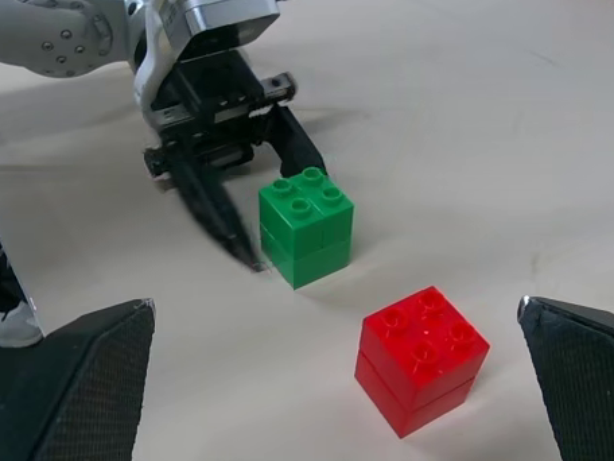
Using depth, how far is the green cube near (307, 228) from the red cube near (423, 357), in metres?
roughly 0.075 m
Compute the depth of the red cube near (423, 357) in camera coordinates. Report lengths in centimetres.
roughly 16.9 cm
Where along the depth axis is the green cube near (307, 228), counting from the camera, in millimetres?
roughly 220 mm
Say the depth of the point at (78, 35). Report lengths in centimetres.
roughly 27.2 cm
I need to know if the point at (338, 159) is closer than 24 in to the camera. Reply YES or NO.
YES
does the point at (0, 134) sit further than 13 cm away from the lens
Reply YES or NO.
YES
